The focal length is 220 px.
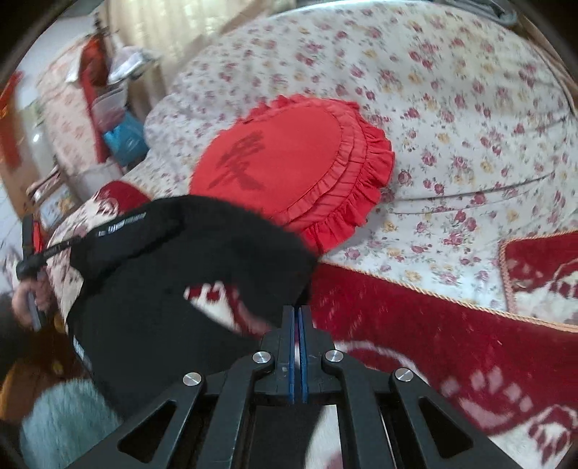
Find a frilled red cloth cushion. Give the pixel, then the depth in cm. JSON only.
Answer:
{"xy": [289, 162], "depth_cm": 32.2}

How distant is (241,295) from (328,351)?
20.4 centimetres

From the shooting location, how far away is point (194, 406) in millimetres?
53

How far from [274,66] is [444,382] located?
2.128ft

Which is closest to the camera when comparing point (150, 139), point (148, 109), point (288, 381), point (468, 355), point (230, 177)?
point (288, 381)

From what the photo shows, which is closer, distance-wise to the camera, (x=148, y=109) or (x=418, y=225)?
(x=418, y=225)

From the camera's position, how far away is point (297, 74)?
0.380 metres

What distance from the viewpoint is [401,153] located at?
0.339 meters

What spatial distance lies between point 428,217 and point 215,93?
25.61 inches

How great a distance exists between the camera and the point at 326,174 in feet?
1.009

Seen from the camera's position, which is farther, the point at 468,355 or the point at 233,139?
the point at 233,139

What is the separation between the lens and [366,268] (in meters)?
0.304

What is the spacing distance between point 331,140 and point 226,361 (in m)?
0.330

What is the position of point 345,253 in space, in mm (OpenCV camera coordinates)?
(86, -3, 342)

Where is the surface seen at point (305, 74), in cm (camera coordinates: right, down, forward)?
(3.2, -40.1, 37.3)

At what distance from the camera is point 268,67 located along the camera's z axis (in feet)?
1.306

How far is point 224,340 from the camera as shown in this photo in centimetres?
22.0

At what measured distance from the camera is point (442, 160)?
0.305 meters
